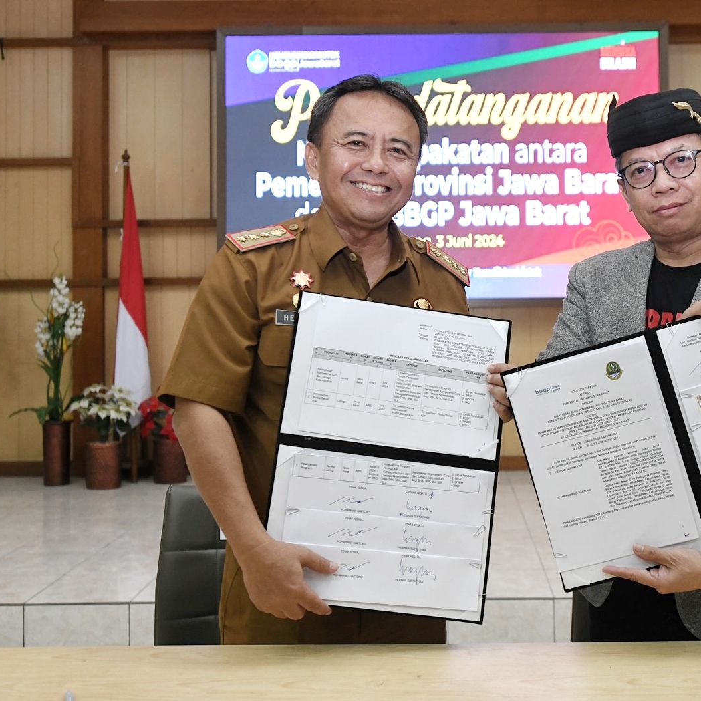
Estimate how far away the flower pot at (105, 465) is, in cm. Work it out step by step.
Edges: (102, 441), (102, 490)
Real size ≈ 29.0 cm
Size in pixels = 490 - 441 = 49 px
Focal length ≈ 820 px
Distance from the camera = focal length · real size / size in pixels = 820 · 29.0 / 49 = 485.3 cm
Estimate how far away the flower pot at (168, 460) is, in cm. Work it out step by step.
Edges: (168, 438), (168, 484)
Real size ≈ 27.9 cm
Size in pixels = 484 - 438 = 46 px
Distance from the camera = focal length · real size / size in pixels = 820 · 27.9 / 46 = 497.3 cm
